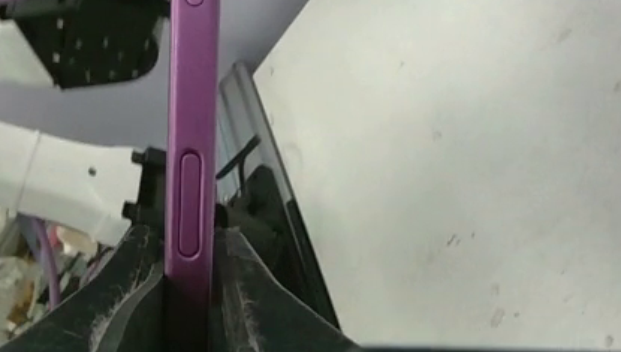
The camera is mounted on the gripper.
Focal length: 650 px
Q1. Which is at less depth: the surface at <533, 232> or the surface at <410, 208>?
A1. the surface at <533, 232>

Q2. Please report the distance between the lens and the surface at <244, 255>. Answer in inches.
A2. 4.7 inches

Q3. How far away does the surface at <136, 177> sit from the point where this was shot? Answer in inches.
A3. 19.1 inches

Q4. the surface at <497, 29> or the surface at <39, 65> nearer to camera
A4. the surface at <39, 65>

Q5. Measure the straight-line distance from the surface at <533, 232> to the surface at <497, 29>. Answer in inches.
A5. 6.2 inches

